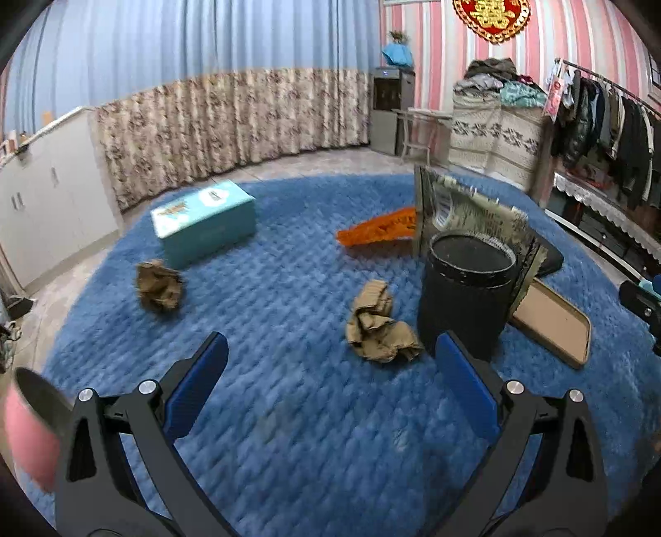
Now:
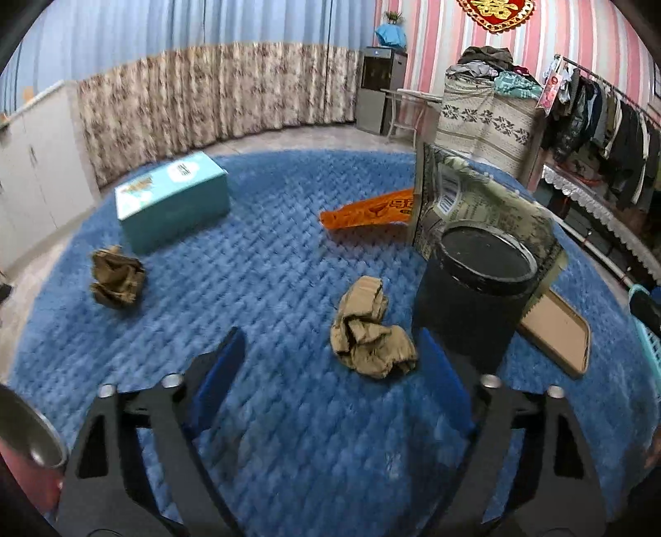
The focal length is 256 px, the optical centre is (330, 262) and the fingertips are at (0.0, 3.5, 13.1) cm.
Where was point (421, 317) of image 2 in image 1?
[424, 316]
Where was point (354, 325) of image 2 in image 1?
[363, 316]
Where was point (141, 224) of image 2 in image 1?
[179, 242]
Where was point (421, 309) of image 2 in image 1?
[423, 309]
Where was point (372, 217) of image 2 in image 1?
[382, 234]
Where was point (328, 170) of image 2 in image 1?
[344, 194]
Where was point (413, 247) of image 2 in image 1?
[419, 258]
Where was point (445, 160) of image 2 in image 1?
[438, 179]
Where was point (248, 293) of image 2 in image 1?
[276, 300]
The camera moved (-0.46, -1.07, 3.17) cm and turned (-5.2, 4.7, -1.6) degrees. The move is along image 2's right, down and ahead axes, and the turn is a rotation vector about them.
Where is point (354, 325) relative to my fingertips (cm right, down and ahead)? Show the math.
Same point in image 1: (363, 316)
Lens distortion: small
Without the rotation = (363, 316) rotated by (5.2, -4.7, 1.6) degrees = (340, 292)
Shift in y = 292 − 325 = -33 px
Pixels from centre = 292 − 262 = 30 px
Depth = (focal length × move down − pixels from centre × move ahead) ÷ shift = (256 × (-1.07) − 30 × 3.17) ÷ (-33) = (-273.92 − 95.1) ÷ (-33) = -369.02 ÷ (-33) = 11.2 cm
Right of the camera = (x − centre x) × depth ÷ focal length = (354 − 330) × 11.2 ÷ 256 = 1.0 cm
Down from the camera = (y − centre y) × depth ÷ focal length = (325 − 262) × 11.2 ÷ 256 = 2.8 cm
From the fingertips = (right, down, depth) − fingertips = (1.0, 2.8, 11.2) − (0.0, 3.5, 13.1) = (1.0, -0.7, -1.9) cm
Is that point where the fingertips would close? maybe
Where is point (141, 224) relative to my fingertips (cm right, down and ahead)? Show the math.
Same point in image 1: (179, 242)
Lens distortion: too large to triangulate
Depth ≈ 17.4 cm
Right of the camera ≈ -16.2 cm
Down from the camera ≈ -3.3 cm
From the fingertips = (right, down, depth) − fingertips = (-16.2, -3.3, 17.4) − (0.0, 3.5, 13.1) = (-16.2, -6.8, 4.3) cm
Is that point where the fingertips would close? no
